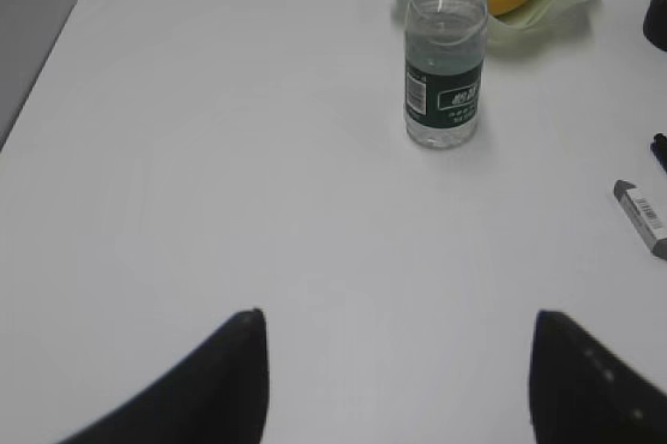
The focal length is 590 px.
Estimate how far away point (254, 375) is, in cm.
11.0
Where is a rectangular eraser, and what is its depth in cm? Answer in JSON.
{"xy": [638, 209], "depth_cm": 41.1}
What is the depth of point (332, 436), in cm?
33.5
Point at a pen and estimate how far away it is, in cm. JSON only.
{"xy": [665, 150], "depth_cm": 45.4}
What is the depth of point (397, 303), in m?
0.387
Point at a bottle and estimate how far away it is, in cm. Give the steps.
Position in the image: (446, 21)
Edges: (406, 35), (485, 39)
Span in pixels = √((485 - 406)² + (39 - 35)²) = 79 px
Actual span ≈ 5.5 cm
Distance from the camera = focal length · actual span / span in pixels = 590 · 5.5 / 79 = 41.1 cm
